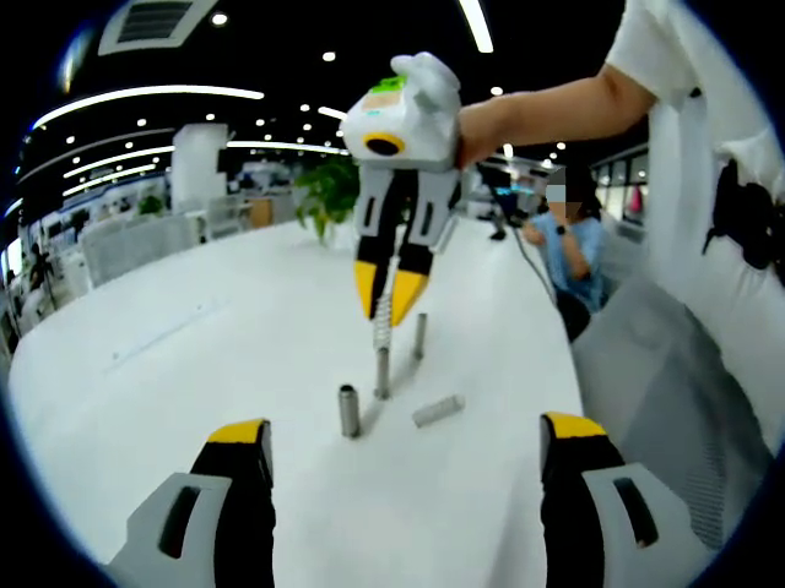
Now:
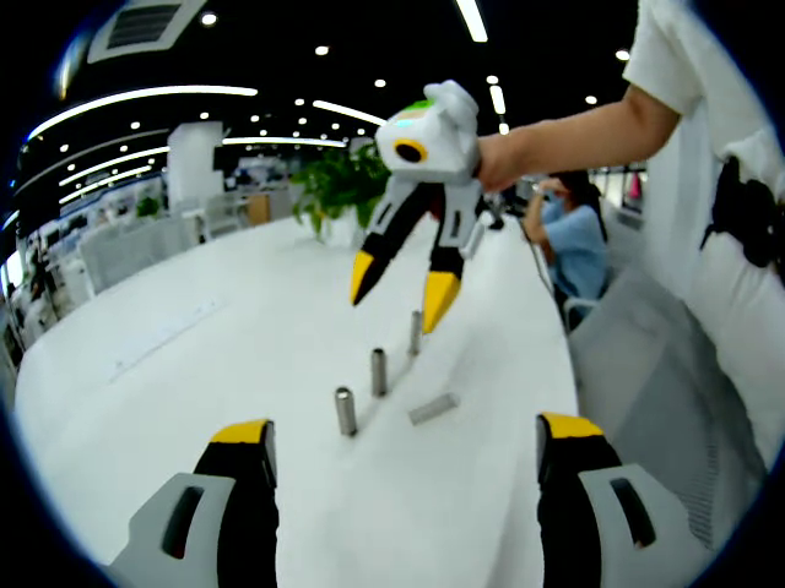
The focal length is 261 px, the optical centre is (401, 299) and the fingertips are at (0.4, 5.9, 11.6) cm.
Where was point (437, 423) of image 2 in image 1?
[441, 425]
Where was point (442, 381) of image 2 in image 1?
[447, 384]
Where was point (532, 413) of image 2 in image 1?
[537, 414]
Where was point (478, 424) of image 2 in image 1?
[482, 427]
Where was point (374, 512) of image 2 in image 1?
[377, 516]
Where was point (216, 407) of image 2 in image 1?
[213, 405]
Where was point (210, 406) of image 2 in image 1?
[207, 404]
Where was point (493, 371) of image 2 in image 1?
[498, 375]
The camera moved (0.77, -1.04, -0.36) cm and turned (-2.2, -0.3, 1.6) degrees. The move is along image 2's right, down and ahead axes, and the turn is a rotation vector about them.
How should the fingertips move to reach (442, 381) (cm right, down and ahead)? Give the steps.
Same point in image 1: (447, 384)
Lens distortion: small
Corrected for the turn = (447, 384) rotated by (2.2, 0.3, -1.6) degrees = (450, 372)
Shift in y = 372 − 381 = -9 px, too small to triangulate
Depth by eye ≈ 28.2 cm
Right of the camera ≈ 4.6 cm
Down from the camera ≈ 9.2 cm
From the fingertips = (right, down, depth) − fingertips = (4.6, 9.2, 28.2) − (0.4, 5.9, 11.6) = (4.2, 3.3, 16.6) cm
Between the fingers? no
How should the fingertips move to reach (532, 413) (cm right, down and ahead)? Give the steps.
Same point in image 1: (537, 414)
Lens distortion: too large to triangulate
Depth by eye ≈ 23.4 cm
Right of the camera ≈ 14.1 cm
Down from the camera ≈ 12.2 cm
From the fingertips = (right, down, depth) − fingertips = (14.1, 12.2, 23.4) − (0.4, 5.9, 11.6) = (13.7, 6.3, 11.8) cm
Between the fingers? no
